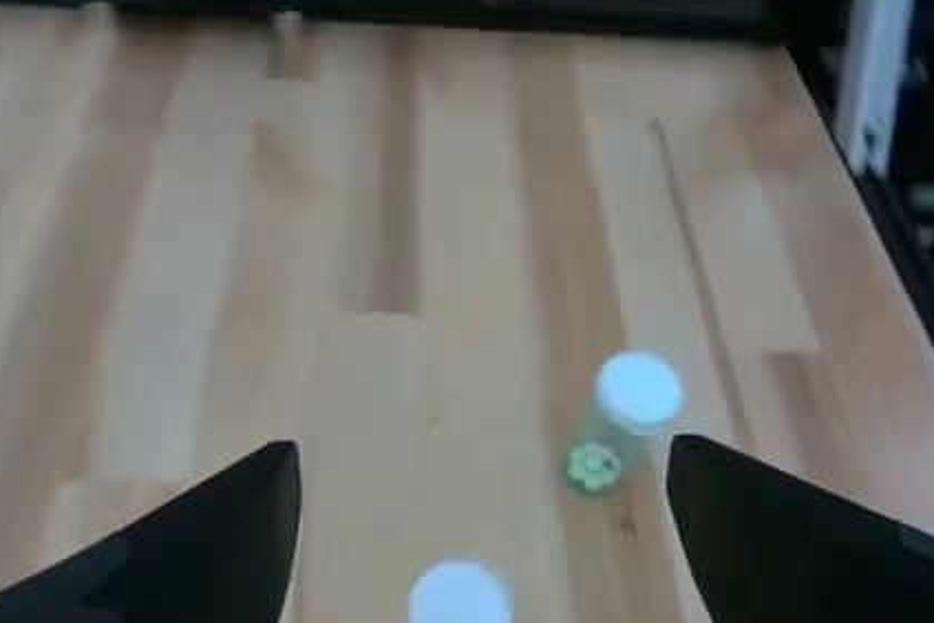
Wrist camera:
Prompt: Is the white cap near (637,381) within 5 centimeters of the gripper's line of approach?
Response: No.

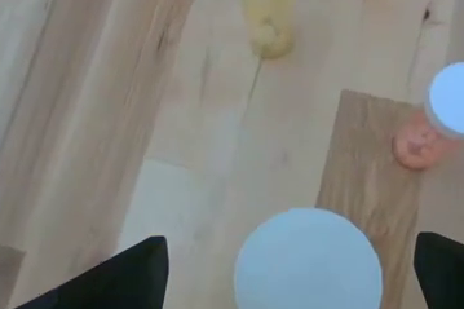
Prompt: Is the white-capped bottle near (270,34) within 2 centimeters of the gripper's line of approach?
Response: No.

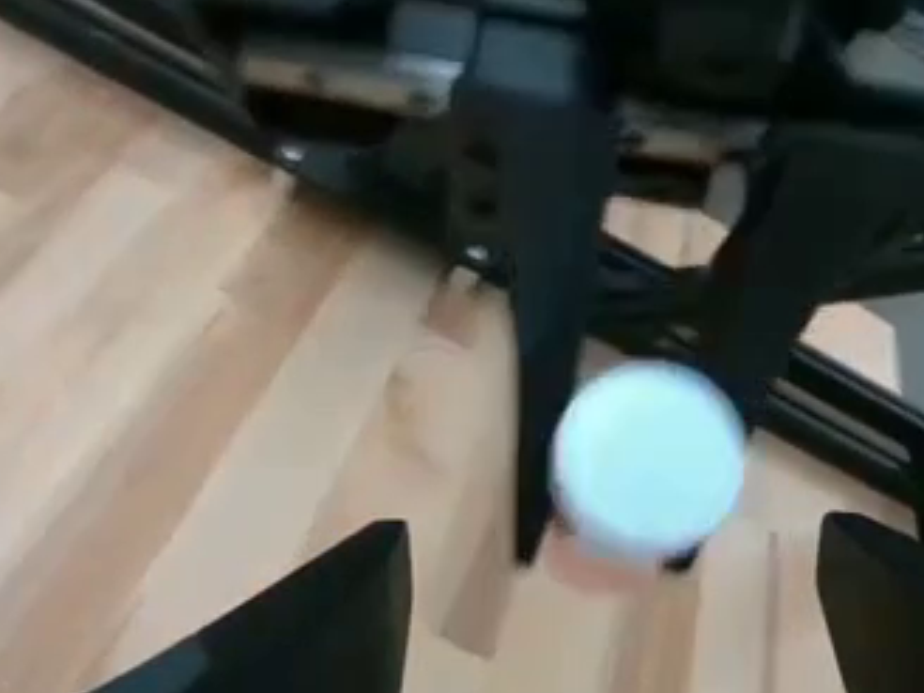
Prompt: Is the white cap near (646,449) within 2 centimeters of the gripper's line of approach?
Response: Yes.

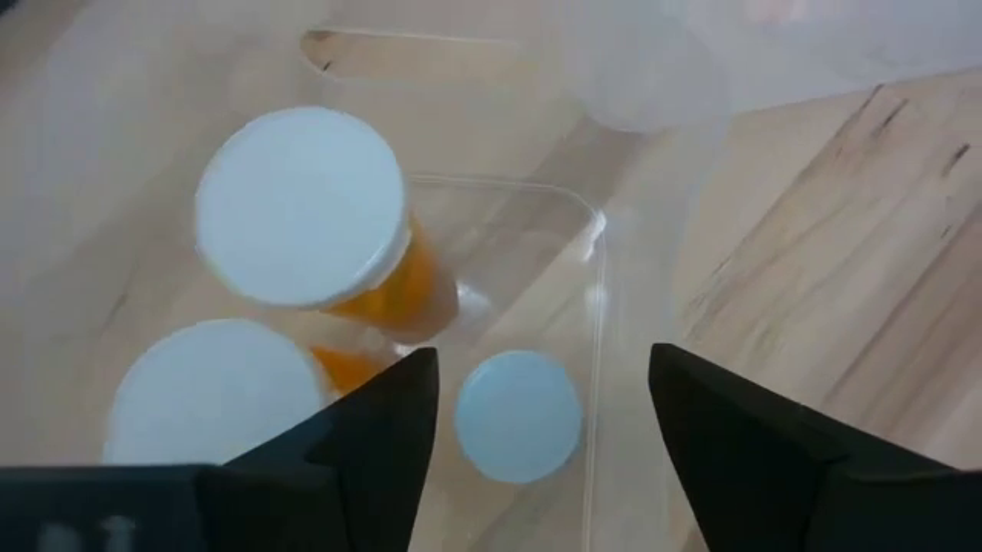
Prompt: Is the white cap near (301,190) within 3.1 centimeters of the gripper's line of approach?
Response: No.

